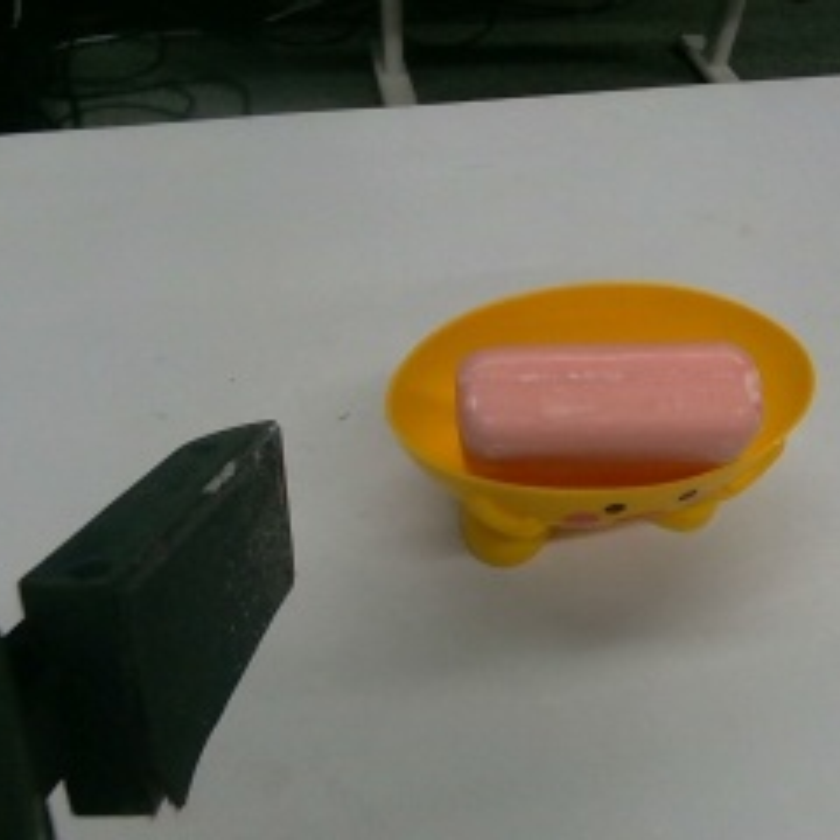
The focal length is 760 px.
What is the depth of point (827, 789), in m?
0.210
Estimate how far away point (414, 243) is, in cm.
32.9
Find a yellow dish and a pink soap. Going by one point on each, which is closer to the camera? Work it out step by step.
Yellow dish: pixel (617, 309), depth ≈ 24.5 cm
Pink soap: pixel (593, 414), depth ≈ 18.7 cm
Comparison: 18.7 < 24.5
Answer: pink soap
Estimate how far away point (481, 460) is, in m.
0.192
